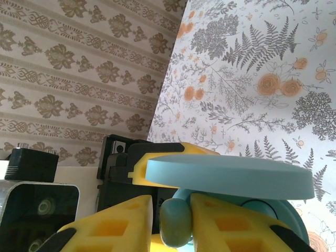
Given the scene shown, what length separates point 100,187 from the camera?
14.6 centimetres

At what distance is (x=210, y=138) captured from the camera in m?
0.455

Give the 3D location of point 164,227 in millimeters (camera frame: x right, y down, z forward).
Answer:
(-2, 40, 81)

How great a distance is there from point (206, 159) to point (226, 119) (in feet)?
1.203

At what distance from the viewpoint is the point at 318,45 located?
0.306 meters

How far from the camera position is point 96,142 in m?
0.676

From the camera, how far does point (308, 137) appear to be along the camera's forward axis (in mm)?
296

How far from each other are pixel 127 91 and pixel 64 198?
1.969 feet

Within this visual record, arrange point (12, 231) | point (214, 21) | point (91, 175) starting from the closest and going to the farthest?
point (12, 231) → point (91, 175) → point (214, 21)

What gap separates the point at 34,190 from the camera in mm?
94

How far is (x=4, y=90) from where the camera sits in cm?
51.4

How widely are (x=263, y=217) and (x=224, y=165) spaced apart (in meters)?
0.025

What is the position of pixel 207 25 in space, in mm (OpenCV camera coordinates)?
(98, -258, 524)

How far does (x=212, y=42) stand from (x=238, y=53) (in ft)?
0.303

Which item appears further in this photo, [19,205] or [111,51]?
[111,51]

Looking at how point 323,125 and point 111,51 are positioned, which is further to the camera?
point 111,51

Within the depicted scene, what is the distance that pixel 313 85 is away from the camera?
30.2 cm
